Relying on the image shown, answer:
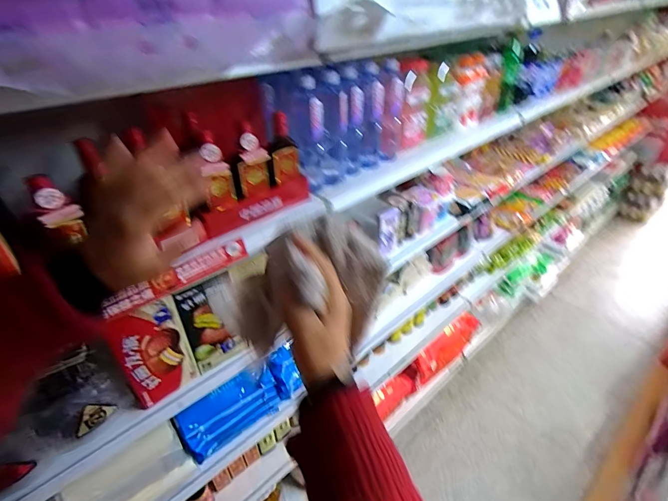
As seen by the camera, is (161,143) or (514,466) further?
(514,466)

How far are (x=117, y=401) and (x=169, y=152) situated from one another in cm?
59.5

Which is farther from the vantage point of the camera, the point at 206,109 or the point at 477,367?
the point at 477,367

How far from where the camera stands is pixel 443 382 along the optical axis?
184.9 cm

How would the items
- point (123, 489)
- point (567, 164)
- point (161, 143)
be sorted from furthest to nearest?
point (567, 164)
point (123, 489)
point (161, 143)

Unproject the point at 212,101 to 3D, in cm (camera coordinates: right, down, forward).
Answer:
(-21.2, -26.1, 63.3)

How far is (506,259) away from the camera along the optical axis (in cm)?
200.0

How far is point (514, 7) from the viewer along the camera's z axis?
84.2 centimetres

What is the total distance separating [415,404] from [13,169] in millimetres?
1733

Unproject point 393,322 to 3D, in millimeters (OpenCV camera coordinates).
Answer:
(210, 254, 1271)

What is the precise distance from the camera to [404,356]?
1.510 metres

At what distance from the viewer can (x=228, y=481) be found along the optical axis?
1163 mm

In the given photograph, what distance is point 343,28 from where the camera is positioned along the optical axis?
0.536 metres

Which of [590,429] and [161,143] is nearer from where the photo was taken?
[161,143]

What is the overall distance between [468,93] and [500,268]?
1.079m

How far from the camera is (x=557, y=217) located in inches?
92.99

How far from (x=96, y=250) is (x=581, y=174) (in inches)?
110.88

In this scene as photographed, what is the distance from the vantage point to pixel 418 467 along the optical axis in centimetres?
162.5

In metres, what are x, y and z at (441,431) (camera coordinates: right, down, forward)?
(0.522, 0.881, 1.758)

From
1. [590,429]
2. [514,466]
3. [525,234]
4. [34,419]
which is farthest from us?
[525,234]

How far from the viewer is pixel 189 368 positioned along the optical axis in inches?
29.29

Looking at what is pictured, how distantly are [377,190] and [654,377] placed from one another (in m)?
2.129

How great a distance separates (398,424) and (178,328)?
1.361 meters
